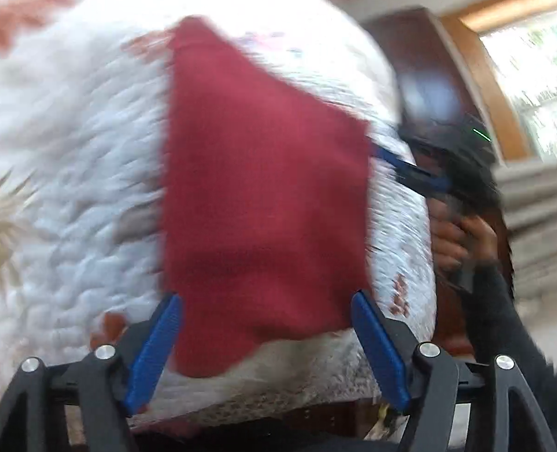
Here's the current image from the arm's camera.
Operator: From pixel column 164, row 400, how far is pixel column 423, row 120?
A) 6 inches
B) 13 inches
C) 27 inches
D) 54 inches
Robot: D
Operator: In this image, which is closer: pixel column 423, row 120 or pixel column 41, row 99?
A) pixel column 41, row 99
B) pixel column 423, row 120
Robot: A
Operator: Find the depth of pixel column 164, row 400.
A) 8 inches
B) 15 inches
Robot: A
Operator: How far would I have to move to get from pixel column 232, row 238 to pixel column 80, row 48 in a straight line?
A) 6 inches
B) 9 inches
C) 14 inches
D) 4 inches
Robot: B
